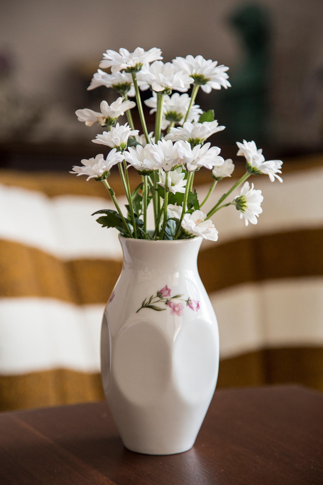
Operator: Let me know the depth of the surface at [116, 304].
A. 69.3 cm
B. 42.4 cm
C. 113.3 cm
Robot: A
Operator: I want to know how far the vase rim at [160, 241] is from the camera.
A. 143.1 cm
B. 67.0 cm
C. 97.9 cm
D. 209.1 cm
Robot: B
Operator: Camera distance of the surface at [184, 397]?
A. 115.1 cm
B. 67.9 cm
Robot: B
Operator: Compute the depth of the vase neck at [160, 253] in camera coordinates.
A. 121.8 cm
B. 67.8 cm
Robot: B
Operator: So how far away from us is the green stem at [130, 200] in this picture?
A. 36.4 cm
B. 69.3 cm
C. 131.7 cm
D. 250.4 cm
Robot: B
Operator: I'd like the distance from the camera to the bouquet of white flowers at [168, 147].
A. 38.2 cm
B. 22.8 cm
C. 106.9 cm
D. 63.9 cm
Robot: D
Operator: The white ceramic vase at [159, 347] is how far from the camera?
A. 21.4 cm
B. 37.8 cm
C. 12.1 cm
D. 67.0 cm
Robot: D
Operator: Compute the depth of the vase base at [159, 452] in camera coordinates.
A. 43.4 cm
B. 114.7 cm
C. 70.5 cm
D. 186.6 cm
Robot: C
